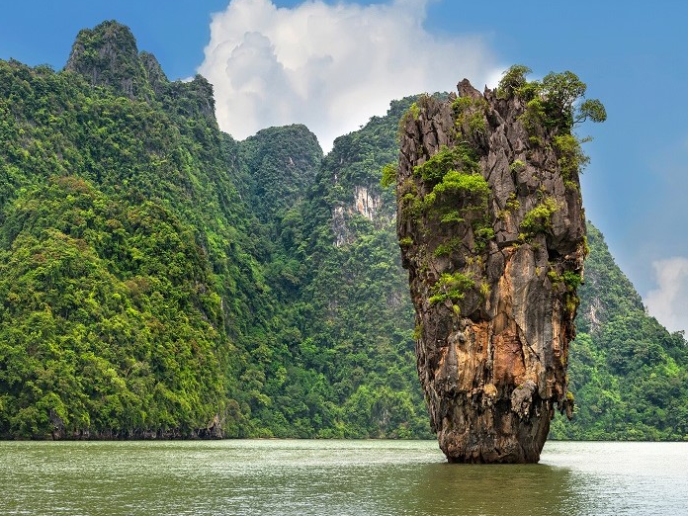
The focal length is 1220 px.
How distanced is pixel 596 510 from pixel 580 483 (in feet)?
35.3

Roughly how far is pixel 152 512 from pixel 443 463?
91.5 feet

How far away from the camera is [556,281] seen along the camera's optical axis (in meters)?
49.6

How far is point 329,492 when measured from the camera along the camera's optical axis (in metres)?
33.8

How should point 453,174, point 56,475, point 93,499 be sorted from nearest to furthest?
point 93,499 → point 56,475 → point 453,174

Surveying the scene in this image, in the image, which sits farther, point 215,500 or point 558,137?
point 558,137

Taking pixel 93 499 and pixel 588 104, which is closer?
pixel 93 499

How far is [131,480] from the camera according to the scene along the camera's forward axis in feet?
128

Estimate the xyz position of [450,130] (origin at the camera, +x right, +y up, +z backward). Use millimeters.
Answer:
(4432, 5325, -51370)

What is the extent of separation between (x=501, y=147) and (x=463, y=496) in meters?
22.5

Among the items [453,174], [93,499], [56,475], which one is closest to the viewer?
[93,499]

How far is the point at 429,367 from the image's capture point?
168 feet

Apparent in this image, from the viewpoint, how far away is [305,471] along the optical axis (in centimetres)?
4753

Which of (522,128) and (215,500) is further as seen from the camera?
(522,128)

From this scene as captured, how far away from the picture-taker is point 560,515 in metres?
26.1

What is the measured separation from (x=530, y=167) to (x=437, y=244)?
4.92 metres

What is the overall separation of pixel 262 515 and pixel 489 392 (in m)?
23.4

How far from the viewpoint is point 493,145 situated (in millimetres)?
50637

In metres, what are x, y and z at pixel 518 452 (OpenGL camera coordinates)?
(7.06, -7.88, -49.76)

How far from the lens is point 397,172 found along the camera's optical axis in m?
54.6

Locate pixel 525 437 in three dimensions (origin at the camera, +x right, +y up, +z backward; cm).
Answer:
(734, -728, -4978)

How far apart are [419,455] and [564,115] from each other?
23849 mm

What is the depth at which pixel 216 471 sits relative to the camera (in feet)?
154
